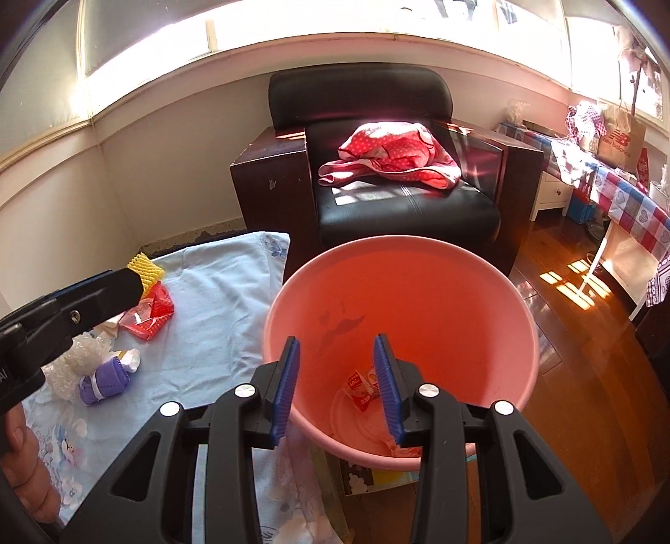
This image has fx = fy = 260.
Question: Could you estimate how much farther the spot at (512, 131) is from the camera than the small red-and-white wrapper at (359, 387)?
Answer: Around 77.0 cm

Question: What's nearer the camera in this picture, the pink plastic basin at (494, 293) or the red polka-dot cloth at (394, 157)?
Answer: The pink plastic basin

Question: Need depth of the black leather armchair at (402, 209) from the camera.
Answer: Around 65.8 cm

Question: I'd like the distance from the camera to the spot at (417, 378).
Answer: Around 8.9 cm

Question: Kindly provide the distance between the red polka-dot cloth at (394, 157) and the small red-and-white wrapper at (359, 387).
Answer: Around 74.1 cm

